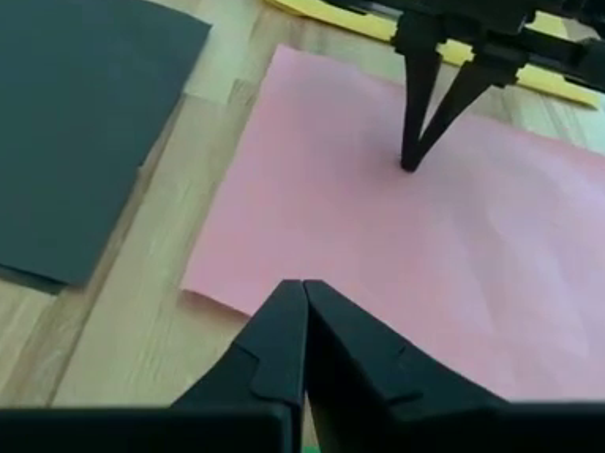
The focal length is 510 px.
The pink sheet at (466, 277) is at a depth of 28.0 centimeters.
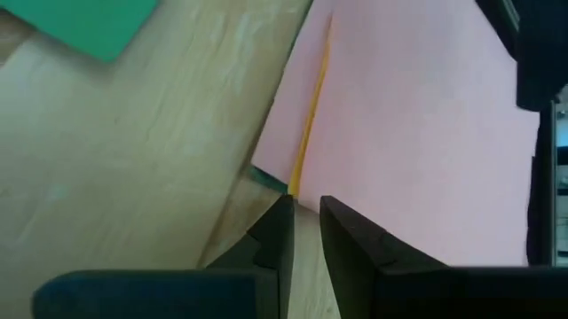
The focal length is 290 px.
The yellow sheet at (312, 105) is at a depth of 13.3 centimeters.
